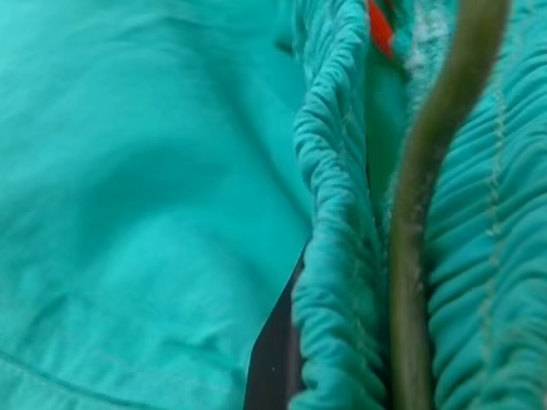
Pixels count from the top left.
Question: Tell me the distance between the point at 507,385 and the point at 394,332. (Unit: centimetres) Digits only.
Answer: 1.5

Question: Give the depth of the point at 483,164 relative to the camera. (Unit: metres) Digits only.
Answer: 0.064

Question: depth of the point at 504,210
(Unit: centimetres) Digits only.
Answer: 6.1

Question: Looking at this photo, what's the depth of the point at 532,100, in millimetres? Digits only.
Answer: 66

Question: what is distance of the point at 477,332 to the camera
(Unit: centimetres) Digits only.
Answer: 6.0

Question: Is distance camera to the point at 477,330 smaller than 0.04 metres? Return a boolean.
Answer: false

